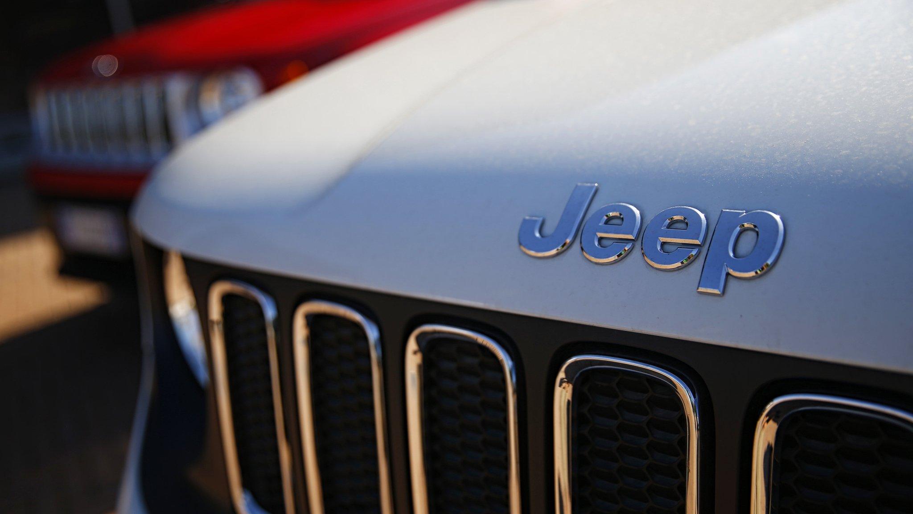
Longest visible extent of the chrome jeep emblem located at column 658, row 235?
6.8 in

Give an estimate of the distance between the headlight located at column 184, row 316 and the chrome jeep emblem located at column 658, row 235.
21.4 in

